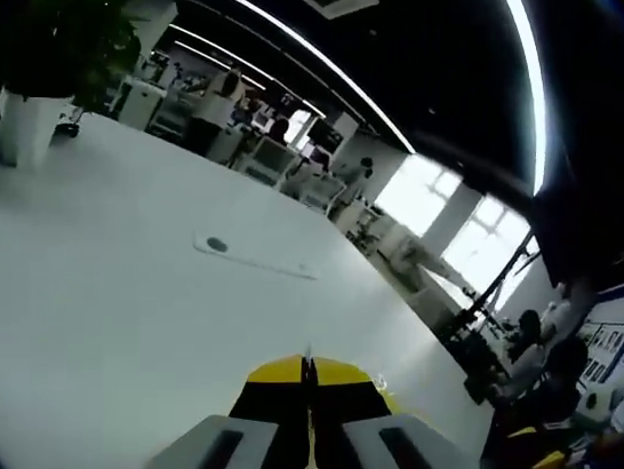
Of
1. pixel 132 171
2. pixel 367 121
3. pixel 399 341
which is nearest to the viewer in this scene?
pixel 132 171

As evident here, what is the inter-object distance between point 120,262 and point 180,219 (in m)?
0.19

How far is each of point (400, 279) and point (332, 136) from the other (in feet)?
9.82

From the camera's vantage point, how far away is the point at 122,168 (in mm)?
403

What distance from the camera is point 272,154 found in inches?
97.38

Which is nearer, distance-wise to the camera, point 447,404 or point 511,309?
point 447,404

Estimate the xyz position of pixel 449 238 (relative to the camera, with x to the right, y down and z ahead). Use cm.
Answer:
(284.2, 5.9, 442.0)

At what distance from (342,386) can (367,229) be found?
4738 millimetres

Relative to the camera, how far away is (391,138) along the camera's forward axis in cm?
588.0

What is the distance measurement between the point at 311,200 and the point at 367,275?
8.013 ft

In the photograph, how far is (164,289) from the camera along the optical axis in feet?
0.84

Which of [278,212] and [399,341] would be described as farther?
[278,212]

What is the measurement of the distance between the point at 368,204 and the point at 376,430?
16.701ft

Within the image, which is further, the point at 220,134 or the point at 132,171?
the point at 220,134

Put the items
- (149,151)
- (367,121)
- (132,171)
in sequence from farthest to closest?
(367,121) > (149,151) > (132,171)

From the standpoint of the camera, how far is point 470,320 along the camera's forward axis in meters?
0.82

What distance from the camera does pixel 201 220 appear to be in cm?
45.6

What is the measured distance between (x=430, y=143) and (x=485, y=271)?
281.1 cm

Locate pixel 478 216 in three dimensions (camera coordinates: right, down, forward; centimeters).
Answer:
(340.9, -39.7, 410.5)

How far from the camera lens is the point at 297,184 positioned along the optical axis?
3199 millimetres

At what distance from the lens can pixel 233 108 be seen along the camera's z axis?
7.338 feet

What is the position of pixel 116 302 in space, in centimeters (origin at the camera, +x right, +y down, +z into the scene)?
(-21.1, 7.1, 18.9)

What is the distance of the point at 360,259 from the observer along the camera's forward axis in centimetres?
95.8
